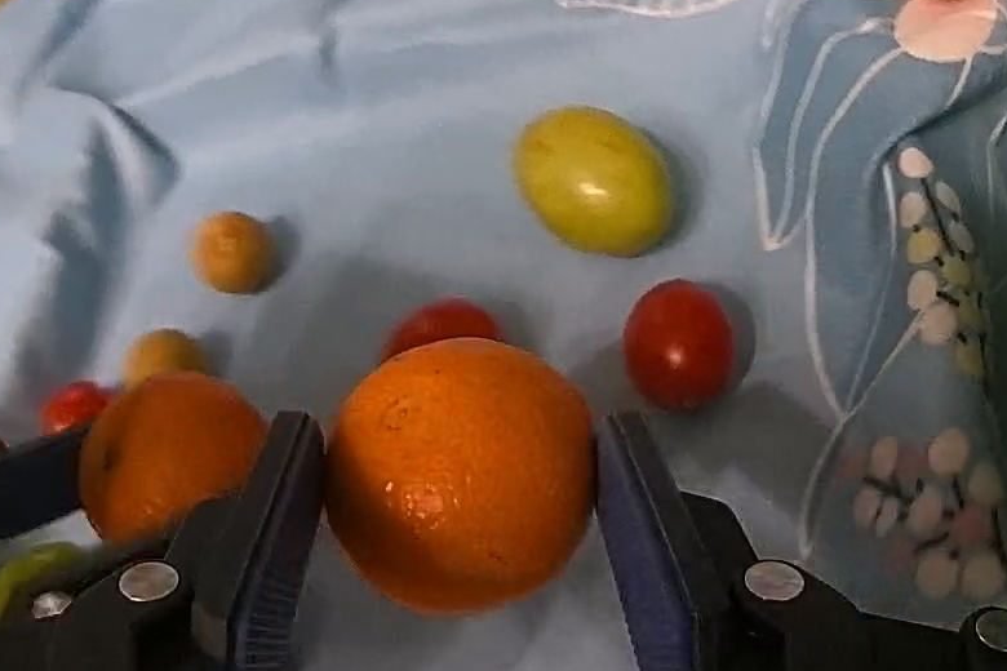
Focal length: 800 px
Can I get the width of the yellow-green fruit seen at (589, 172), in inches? 1.7
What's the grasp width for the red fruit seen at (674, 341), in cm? 2.5
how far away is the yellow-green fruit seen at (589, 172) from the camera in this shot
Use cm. 19.3
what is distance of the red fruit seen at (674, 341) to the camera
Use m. 0.166
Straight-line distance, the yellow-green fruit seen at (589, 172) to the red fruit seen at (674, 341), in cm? 4.9
